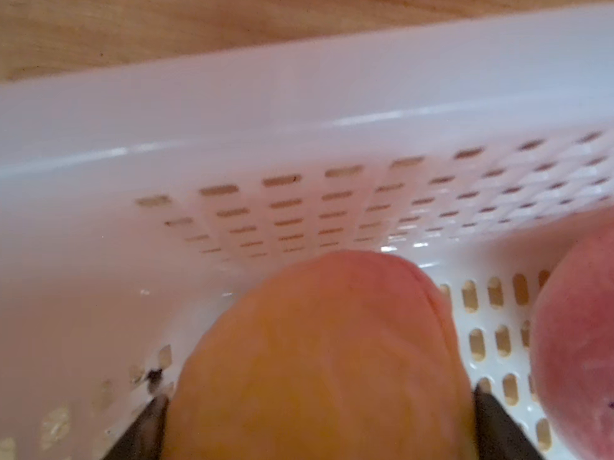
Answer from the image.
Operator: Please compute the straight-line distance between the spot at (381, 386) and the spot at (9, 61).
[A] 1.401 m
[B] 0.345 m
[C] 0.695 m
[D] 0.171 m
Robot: D
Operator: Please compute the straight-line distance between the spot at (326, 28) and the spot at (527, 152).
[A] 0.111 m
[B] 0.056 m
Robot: A
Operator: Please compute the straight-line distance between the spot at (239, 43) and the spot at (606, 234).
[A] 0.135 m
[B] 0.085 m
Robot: A
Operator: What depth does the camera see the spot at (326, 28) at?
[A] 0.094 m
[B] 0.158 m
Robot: B
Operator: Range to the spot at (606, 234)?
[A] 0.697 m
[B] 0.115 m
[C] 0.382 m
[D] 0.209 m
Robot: B
